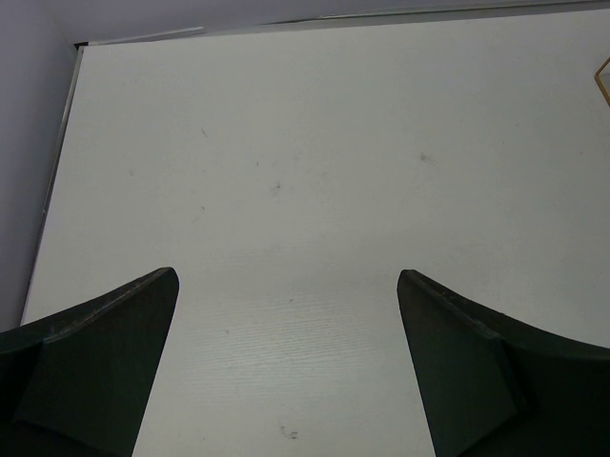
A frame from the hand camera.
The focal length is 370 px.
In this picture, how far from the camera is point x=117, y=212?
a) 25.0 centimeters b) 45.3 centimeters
b
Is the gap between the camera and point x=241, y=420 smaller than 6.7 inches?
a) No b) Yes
a
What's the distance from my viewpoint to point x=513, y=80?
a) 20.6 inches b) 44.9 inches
a
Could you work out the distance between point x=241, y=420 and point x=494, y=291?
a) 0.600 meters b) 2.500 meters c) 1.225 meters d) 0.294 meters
d
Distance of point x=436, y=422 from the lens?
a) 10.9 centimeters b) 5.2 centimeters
a
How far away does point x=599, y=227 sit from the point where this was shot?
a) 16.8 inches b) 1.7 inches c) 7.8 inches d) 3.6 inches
a
